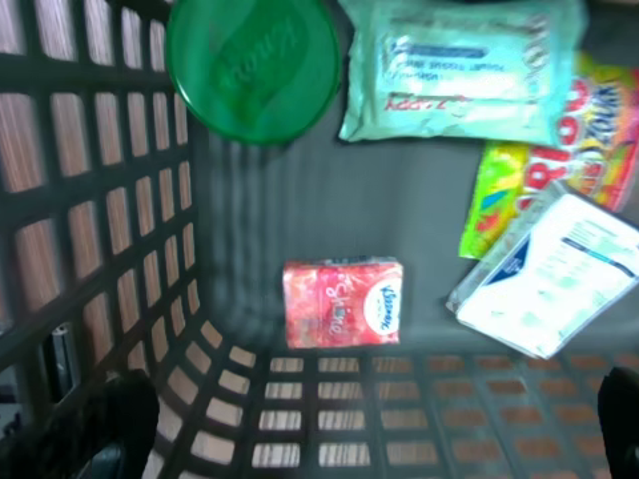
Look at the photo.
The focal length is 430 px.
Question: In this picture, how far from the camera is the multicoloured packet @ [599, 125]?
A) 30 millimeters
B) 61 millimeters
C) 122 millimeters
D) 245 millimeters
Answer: D)

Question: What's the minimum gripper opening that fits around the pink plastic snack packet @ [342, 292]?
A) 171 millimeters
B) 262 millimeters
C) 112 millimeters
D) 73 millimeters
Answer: D)

